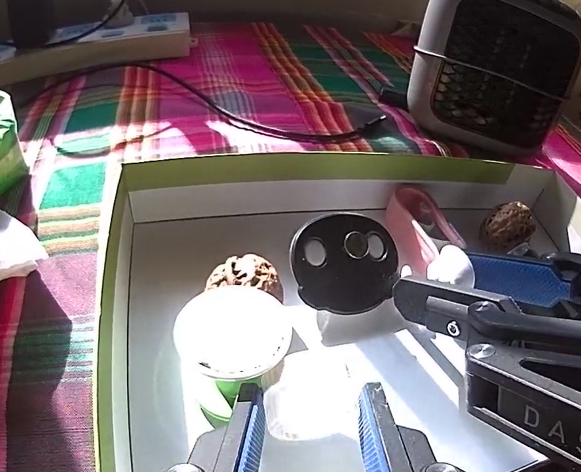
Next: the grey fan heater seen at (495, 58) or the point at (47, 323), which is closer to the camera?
point at (47, 323)
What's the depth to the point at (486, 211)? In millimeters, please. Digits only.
225
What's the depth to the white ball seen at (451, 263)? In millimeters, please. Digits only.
157
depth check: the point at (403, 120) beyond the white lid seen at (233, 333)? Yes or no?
yes
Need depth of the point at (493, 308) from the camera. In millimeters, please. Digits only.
115
